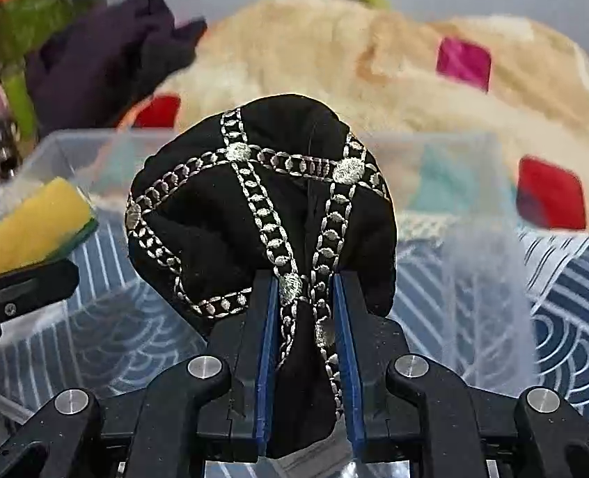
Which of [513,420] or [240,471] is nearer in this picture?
[513,420]

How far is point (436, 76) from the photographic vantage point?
54.2 cm

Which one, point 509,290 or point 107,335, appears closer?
point 509,290

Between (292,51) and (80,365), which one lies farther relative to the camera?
(292,51)

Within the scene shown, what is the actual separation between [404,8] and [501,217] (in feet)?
4.468

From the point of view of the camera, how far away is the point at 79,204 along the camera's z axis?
171mm

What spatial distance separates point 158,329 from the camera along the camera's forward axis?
0.712 ft

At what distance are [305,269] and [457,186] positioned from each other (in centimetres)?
12.0

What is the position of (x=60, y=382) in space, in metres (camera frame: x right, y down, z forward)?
(-0.126, 0.082, 0.201)

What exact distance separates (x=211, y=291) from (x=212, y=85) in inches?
20.54

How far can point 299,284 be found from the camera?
0.114 meters

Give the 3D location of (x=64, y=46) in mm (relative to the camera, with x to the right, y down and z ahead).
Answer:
(-465, -369, 709)

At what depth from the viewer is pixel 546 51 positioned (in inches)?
21.84

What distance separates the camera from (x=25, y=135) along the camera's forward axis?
854 mm

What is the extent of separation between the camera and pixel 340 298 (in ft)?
0.341

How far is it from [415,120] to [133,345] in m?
0.400

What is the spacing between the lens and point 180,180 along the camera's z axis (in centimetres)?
13.0

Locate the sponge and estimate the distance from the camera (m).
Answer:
[35,231], 0.159 m
